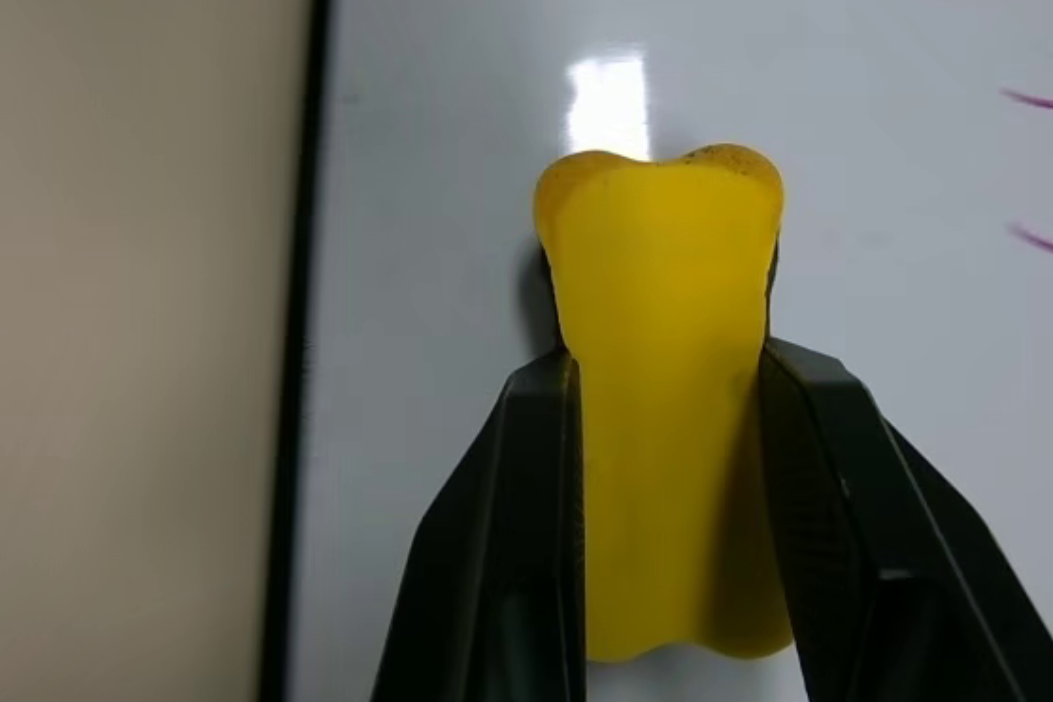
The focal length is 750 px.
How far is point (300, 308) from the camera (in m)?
0.119
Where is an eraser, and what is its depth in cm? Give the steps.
Location: (665, 380)
Opposite edges: (657, 162), (667, 643)
Apparent span = √((667 − 657)² + (643 − 162)²) = 481 px
Actual span ≈ 6.1 cm
Depth = focal length × actual span ÷ apparent span = 750 × 6.1 ÷ 481 = 9.5 cm
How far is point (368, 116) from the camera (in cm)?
12.1
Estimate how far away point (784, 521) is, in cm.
8.5
